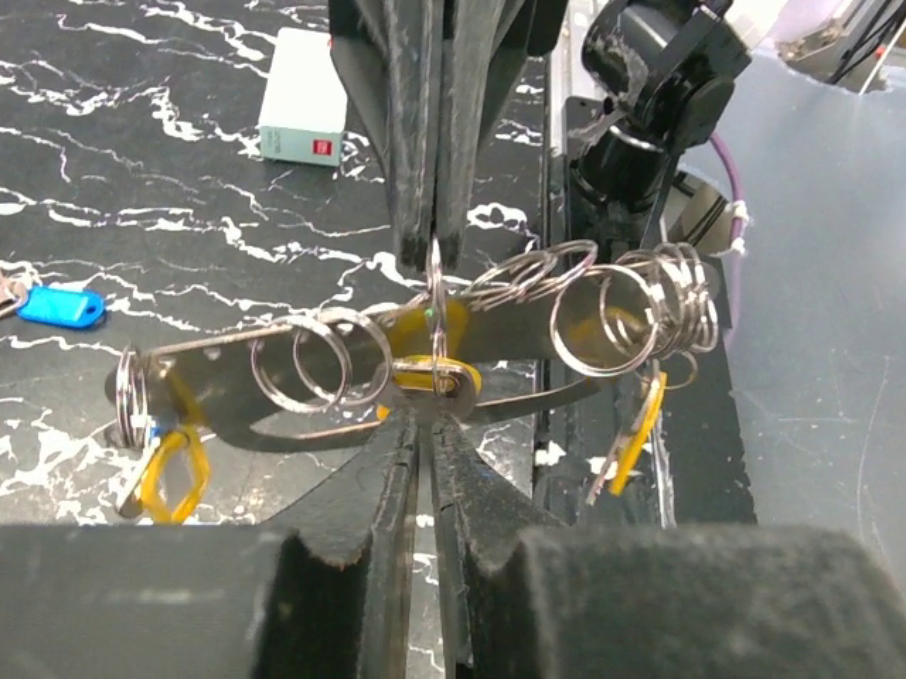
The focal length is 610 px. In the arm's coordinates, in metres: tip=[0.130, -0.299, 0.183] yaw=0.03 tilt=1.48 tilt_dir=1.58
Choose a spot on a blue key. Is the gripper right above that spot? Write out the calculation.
Blue key: at (57, 307)
Going straight down, the gripper lands at: (422, 418)
Gap right in the picture ≈ -0.181 m
Gap up in the picture ≈ 0.137 m
Picture right, in the arm's axes = (cos(yaw), sin(yaw)) = (cos(0.03), sin(0.03)) = (1.000, 0.030)
Picture up, in the arm's axes = (-sin(yaw), cos(yaw)) = (-0.030, 1.000)
Move = gap right × picture right + gap up × picture up = -0.181 × (1.000, 0.030) + 0.137 × (-0.030, 1.000) = (-0.185, 0.132) m
Target = tip + move = (0.130, -0.299) + (-0.185, 0.132) = (-0.055, -0.167) m
Distance to move = √((-0.185)² + 0.132²) = 0.227 m
Lined up (within 0.02 m)? 0.227 ≥ 0.02, so no
